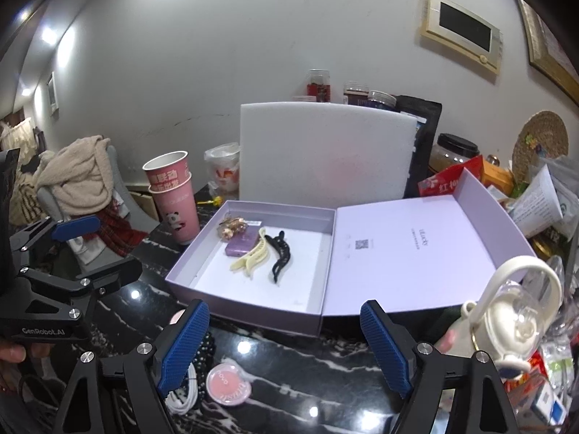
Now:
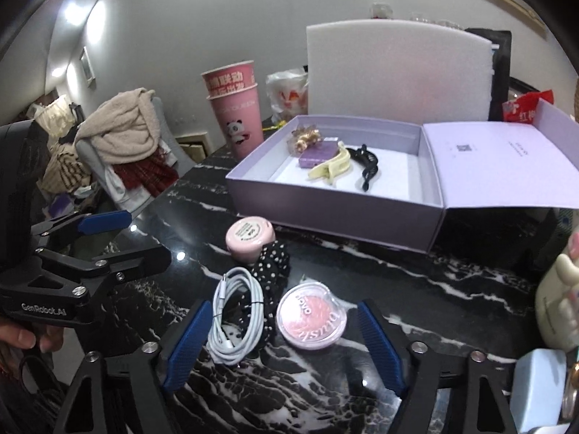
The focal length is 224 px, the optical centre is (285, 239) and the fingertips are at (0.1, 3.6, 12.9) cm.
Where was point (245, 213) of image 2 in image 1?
[183, 301]
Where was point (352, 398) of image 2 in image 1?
out of view
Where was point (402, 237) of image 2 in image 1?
[296, 328]
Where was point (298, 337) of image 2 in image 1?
[220, 398]
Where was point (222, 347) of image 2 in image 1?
[175, 404]
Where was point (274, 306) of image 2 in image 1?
[205, 378]
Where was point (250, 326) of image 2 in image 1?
[190, 392]
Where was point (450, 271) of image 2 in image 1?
[336, 350]
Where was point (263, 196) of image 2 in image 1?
[193, 296]
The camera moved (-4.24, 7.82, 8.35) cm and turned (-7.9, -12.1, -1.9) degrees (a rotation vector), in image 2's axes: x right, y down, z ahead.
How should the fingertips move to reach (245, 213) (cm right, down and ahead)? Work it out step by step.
In image 1: (183, 301)
Lens distortion: too large to triangulate
Depth by eye ≈ 26.4 cm
Right of the camera = (x - centre x) × depth / focal length = (245 - 285) × 26.4 / 224 = -4.7 cm
Down from the camera = (y - centre y) × depth / focal length = (213 - 239) × 26.4 / 224 = -3.1 cm
From the fingertips = (right, down, depth) - fingertips = (-4.7, -3.1, 26.4) - (0.1, 3.6, 12.9) = (-4.8, -6.7, 13.5) cm
Would closing now pinch that exact spot? no
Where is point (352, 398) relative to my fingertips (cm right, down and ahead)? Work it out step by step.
In image 1: out of view, so can't triangulate
Depth by eye ≈ 12.1 cm
Right of the camera ≈ 4.6 cm
Down from the camera ≈ 11.0 cm
From the fingertips = (right, down, depth) - fingertips = (4.6, 11.0, 12.1) - (0.1, 3.6, 12.9) = (4.5, 7.4, -0.8) cm
Would closing now pinch that exact spot? no
